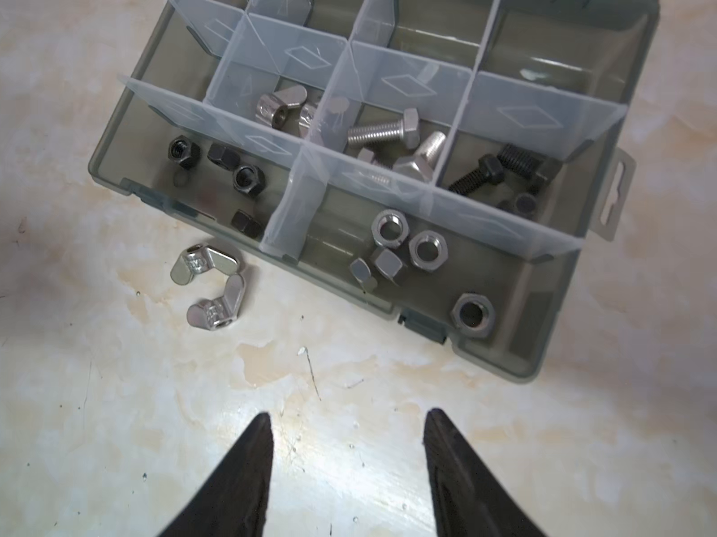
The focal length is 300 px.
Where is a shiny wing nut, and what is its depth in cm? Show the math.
Pixel: (209, 314)
Edges: (194, 327), (245, 288)
Size in pixels = √((245 − 194)² + (327 − 288)²) = 64 px
True size ≈ 4.8 cm
Depth = focal length × true size / size in pixels = 300 × 4.8 / 64 = 22.5 cm
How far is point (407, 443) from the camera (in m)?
0.190
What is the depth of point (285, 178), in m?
0.231
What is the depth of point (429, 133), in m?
0.213
